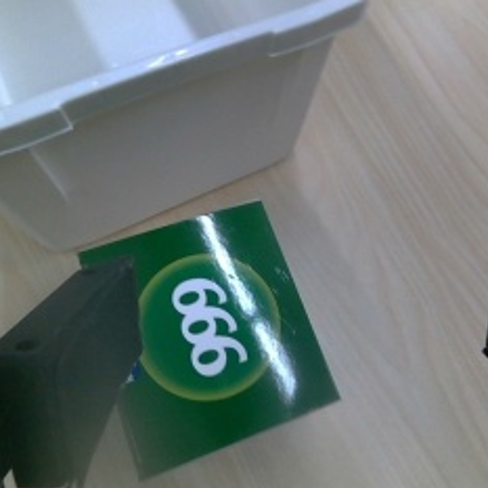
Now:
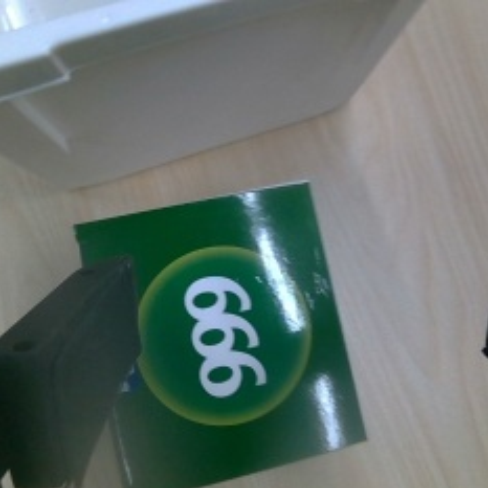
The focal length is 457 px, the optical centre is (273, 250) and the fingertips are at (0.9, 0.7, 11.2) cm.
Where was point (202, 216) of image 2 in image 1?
[180, 233]
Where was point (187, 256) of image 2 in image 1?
[170, 265]
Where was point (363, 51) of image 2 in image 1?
[291, 99]
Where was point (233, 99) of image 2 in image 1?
[195, 149]
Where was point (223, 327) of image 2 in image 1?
[206, 318]
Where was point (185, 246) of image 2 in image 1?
[168, 257]
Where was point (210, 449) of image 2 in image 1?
[205, 422]
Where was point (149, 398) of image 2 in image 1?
[150, 384]
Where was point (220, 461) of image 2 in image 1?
[214, 432]
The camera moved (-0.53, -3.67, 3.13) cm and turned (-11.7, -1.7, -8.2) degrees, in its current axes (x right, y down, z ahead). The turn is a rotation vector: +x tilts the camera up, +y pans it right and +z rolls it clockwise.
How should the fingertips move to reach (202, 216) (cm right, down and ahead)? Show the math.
Match in image 1: (180, 233)
Lens distortion: small
With the camera's turn undone = (180, 233) rotated by (11.7, 1.7, 8.2) degrees = (202, 125)
Disparity in y = 125 - 216 = -91 px
Pixels from centre = 125 - 250 = -125 px
Depth = (focal length * move down - pixels from centre * move ahead) / disparity = (457 * (-3.67) - (-125) * 3.13) / (-91) = (-1677.19 - (-391.25)) / (-91) = -1285.94 / (-91) = 14.1 cm
Right of the camera = (x - centre x) * depth / focal length = (202 - 273) * 14.1 / 457 = -2.2 cm
Down from the camera = (y - centre y) * depth / focal length = (216 - 250) * 14.1 / 457 = -1.0 cm
Offset = (right, down, depth) - fingertips = (-2.2, -1.0, 14.1) - (0.9, 0.7, 11.2) = (-3.1, -1.7, 2.9) cm
Between the fingers? no
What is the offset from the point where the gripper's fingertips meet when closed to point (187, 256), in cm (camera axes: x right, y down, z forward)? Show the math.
Match in image 1: (170, 265)
Lens distortion: small
With the camera's turn undone = (170, 265) rotated by (11.7, 1.7, 8.2) degrees = (188, 157)
Disparity in y = 157 - 256 = -99 px
Pixels from centre = 157 - 250 = -93 px
Depth = (focal length * move down - pixels from centre * move ahead) / disparity = (457 * (-3.67) - (-93) * 3.13) / (-99) = (-1677.19 - (-291.09)) / (-99) = -1386.1 / (-99) = 14.0 cm
Right of the camera = (x - centre x) * depth / focal length = (187 - 273) * 14.0 / 457 = -2.6 cm
Down from the camera = (y - centre y) * depth / focal length = (256 - 250) * 14.0 / 457 = 0.2 cm
Offset = (right, down, depth) - fingertips = (-2.6, 0.2, 14.0) - (0.9, 0.7, 11.2) = (-3.5, -0.5, 2.8) cm
Between the fingers? no
